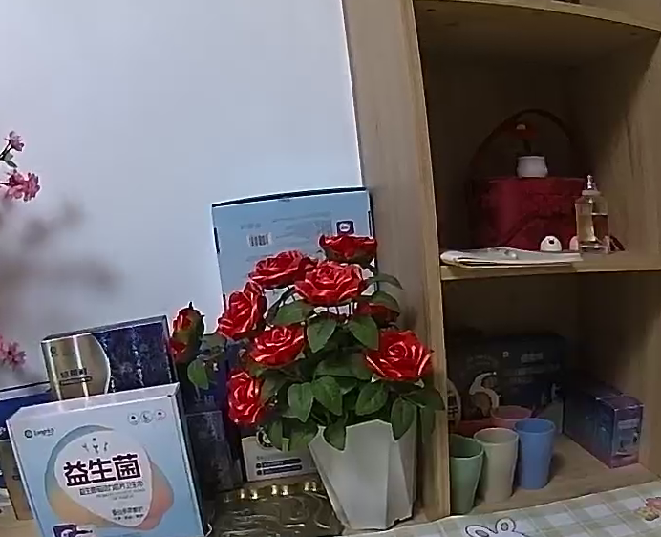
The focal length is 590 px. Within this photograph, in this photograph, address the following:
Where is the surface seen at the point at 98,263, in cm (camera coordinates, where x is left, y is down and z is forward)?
(43.6, -2.6, 106.4)

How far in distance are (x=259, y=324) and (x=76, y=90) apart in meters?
0.667

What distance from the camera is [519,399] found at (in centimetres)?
107.2

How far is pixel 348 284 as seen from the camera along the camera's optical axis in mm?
674

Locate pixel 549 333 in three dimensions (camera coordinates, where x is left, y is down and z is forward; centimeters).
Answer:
(-43.8, 11.6, 111.9)

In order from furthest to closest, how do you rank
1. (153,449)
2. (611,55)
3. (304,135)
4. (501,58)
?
(304,135), (501,58), (611,55), (153,449)

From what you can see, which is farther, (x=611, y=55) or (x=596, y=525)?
(x=611, y=55)

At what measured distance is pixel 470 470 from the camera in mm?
807

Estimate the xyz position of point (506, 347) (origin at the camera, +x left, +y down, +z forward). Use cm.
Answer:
(-33.0, 13.8, 106.5)

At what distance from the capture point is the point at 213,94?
1070mm

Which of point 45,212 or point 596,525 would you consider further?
point 45,212

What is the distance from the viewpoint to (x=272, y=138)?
3.565ft

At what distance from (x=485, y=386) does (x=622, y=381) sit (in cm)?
26.9

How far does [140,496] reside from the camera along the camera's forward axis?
2.644 feet

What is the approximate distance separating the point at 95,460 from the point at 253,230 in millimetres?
460

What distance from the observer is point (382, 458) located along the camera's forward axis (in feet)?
2.515

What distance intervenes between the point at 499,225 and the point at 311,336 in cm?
47.1

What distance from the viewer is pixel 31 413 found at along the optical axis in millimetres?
792

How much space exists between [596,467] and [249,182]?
814 millimetres

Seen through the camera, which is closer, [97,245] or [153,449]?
[153,449]

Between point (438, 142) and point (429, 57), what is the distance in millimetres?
161

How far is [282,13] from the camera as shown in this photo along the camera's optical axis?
107.4 centimetres

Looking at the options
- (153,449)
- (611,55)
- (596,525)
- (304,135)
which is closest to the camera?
(596,525)
